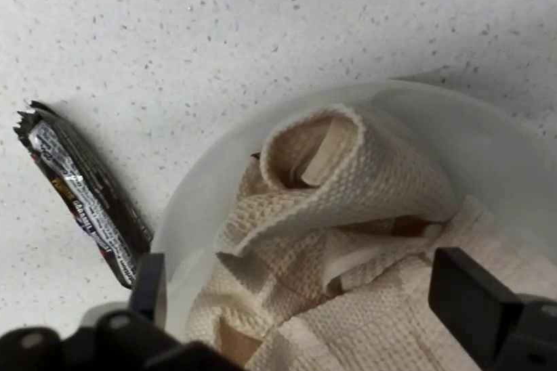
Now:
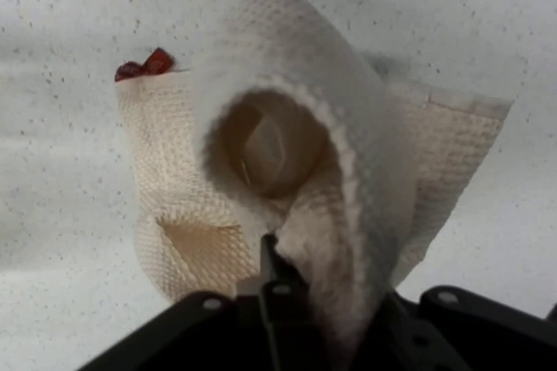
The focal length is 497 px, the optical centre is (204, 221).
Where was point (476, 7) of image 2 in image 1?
out of view
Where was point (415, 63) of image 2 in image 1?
out of view
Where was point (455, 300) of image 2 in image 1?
on the gripper
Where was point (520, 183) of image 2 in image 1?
out of view
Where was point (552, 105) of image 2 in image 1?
out of view
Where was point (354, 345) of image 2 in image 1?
on the gripper
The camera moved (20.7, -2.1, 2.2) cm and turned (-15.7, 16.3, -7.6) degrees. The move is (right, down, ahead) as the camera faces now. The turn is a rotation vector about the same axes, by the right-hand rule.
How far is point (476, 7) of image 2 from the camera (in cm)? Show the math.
Match in image 1: out of view, so can't triangulate
Depth ~ 27.8 cm
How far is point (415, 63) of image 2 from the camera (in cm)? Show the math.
Match in image 1: out of view, so can't triangulate
Depth ~ 29.8 cm
